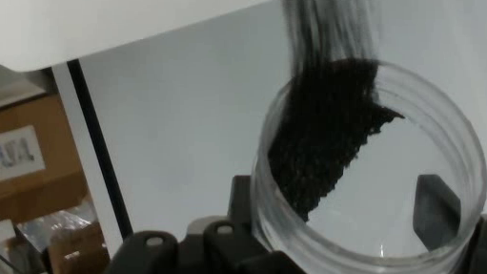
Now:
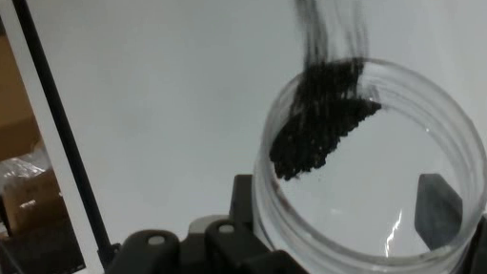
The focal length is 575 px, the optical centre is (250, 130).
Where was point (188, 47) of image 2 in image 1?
[229, 103]
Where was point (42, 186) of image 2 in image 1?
[87, 238]
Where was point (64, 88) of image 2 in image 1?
[111, 144]
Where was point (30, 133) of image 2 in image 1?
[79, 186]
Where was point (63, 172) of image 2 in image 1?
[109, 225]
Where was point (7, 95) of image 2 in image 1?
[57, 151]
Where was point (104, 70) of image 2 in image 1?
[149, 126]
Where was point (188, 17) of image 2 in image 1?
[229, 75]
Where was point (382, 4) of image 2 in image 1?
[419, 60]
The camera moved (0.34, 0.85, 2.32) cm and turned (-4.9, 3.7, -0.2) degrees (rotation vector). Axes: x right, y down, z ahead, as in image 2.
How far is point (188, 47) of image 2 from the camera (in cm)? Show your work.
Same point in image 1: (229, 103)
Lens distortion: small
With the camera's turn undone = (229, 103) rotated by (4.9, -3.7, 0.2) degrees = (192, 53)
Parallax in y = 53 − 47 = 6 px, too small to triangulate
Estimated depth ≈ 99.1 cm
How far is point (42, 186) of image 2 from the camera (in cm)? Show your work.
Same point in image 1: (87, 238)
Lens distortion: small
With the camera's turn undone = (87, 238) rotated by (4.9, -3.7, 0.2) degrees = (48, 189)
Parallax in x = 48 − 42 = 6 px, too small to triangulate
Estimated depth ≈ 153.2 cm
